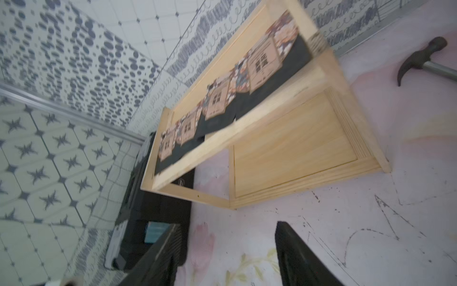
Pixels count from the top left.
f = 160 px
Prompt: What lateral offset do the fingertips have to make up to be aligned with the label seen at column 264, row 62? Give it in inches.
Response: 1.4 inches to the right

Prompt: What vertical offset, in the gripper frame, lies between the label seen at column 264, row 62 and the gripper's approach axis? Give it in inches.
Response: 3.2 inches up

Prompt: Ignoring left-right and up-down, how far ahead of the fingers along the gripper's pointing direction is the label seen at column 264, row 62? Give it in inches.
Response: approx. 4.4 inches

